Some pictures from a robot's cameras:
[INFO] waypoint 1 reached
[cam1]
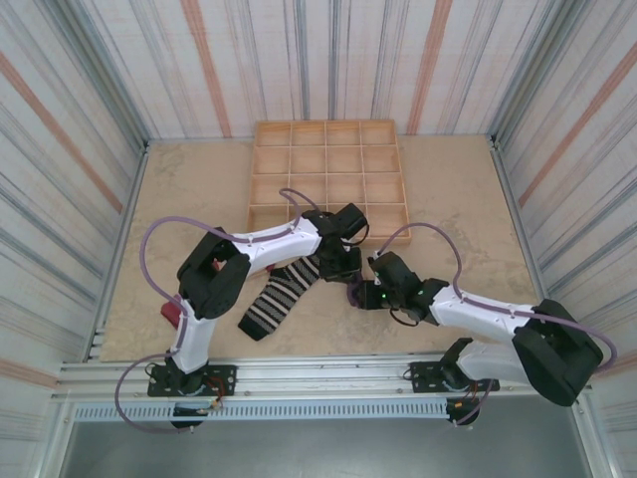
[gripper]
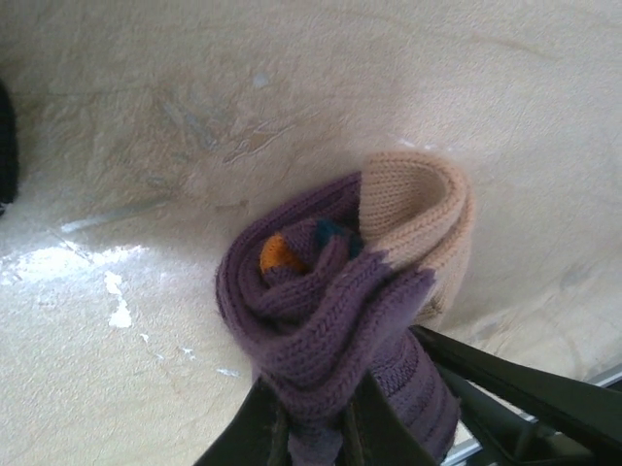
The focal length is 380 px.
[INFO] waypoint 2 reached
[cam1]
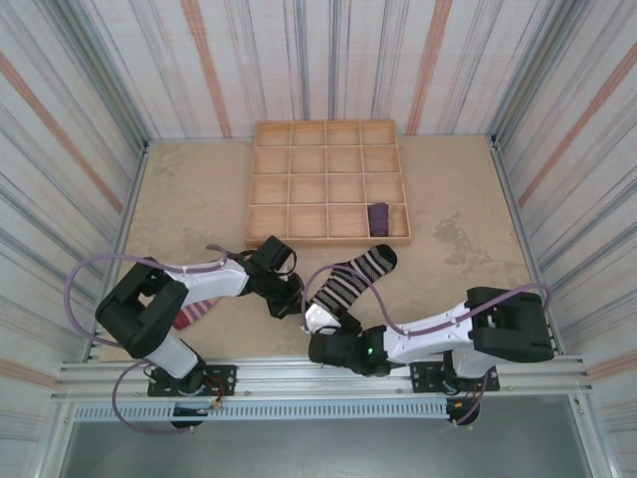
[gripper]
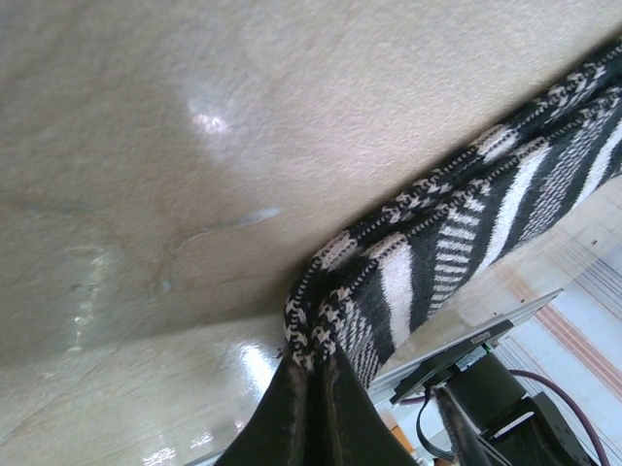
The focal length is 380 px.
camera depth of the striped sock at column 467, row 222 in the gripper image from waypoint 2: 9.9 centimeters.
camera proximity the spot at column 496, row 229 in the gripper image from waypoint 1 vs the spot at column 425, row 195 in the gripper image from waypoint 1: The spot at column 425, row 195 in the gripper image from waypoint 1.
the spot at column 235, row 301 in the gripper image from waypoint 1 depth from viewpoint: 8.5 centimeters.
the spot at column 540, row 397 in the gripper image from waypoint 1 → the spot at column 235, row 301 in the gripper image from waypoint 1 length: 9.5 centimeters.
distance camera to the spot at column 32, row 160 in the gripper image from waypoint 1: 8.0 centimeters.
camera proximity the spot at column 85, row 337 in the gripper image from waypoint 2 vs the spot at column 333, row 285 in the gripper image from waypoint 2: The spot at column 85, row 337 in the gripper image from waypoint 2.
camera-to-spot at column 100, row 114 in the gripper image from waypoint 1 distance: 8.1 centimeters.
